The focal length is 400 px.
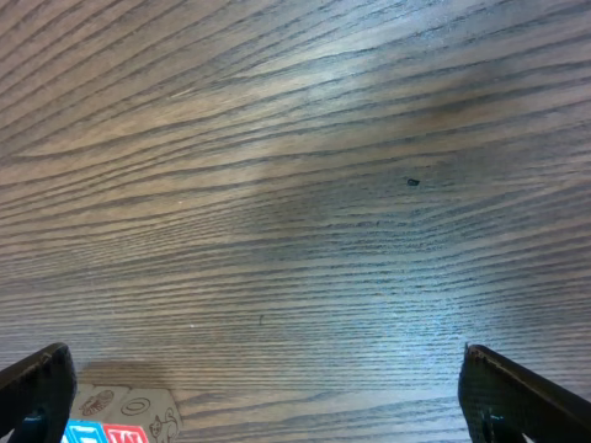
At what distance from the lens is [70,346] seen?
254 mm

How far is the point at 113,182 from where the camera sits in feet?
0.656

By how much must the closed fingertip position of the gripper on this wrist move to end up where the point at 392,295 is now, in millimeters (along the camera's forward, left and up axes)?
(90, -51, 1)

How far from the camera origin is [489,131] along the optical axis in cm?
15.2

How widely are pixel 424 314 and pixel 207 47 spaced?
5.91 inches

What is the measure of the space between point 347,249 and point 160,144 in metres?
0.100

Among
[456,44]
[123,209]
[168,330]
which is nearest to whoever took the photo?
[456,44]

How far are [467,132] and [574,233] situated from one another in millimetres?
55

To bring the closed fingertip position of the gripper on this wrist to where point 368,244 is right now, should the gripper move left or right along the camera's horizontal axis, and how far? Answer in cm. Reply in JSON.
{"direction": "right", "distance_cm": 3.9}

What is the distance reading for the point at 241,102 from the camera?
170 millimetres

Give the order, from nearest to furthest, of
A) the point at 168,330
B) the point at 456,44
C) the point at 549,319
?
the point at 456,44, the point at 549,319, the point at 168,330

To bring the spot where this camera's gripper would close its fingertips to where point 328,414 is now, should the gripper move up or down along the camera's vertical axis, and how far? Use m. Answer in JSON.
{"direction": "down", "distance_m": 0.070}

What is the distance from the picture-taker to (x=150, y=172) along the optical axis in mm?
193

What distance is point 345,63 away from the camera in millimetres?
155

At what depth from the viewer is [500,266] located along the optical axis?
168 millimetres

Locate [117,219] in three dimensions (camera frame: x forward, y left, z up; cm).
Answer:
(20.8, 9.6, 0.1)

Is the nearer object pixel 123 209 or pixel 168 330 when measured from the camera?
pixel 123 209

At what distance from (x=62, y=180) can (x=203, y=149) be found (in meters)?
0.089

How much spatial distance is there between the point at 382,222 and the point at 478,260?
0.135 ft

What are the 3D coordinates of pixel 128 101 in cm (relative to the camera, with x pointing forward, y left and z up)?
(18.2, 7.9, 5.7)

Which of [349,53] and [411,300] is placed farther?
[411,300]

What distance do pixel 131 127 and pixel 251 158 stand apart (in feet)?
0.206

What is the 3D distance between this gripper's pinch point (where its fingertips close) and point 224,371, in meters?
0.145

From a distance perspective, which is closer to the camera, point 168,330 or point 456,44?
point 456,44

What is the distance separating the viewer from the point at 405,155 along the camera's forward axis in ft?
0.531

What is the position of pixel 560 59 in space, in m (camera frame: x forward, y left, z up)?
(0.139, -0.088, 0.054)

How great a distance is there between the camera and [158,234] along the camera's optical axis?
20.4 centimetres
